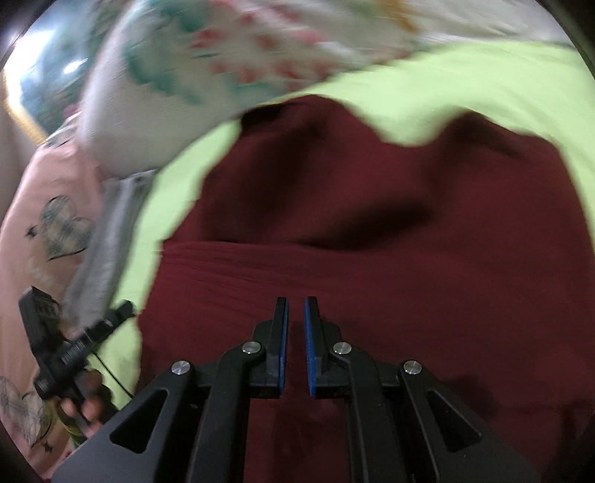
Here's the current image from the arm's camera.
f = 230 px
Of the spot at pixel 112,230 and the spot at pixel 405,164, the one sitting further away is the spot at pixel 112,230.
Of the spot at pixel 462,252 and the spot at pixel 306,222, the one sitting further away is the spot at pixel 306,222.
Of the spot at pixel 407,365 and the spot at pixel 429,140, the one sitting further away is the spot at pixel 429,140.
